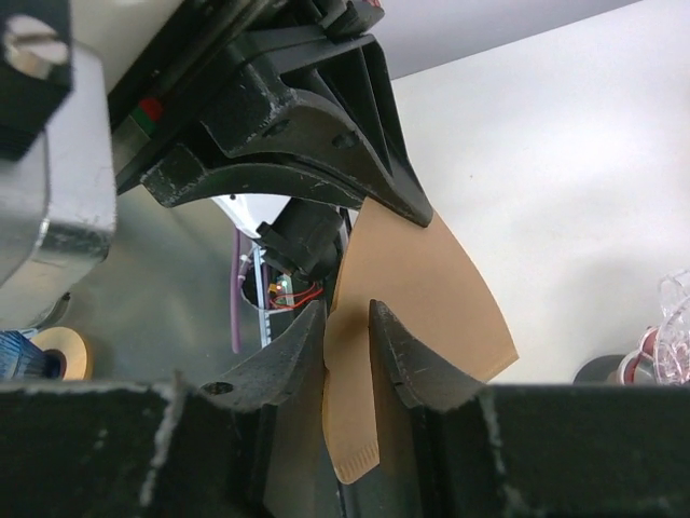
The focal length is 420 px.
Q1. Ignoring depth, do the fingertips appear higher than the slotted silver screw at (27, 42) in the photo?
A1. nope

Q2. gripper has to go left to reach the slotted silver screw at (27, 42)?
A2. yep

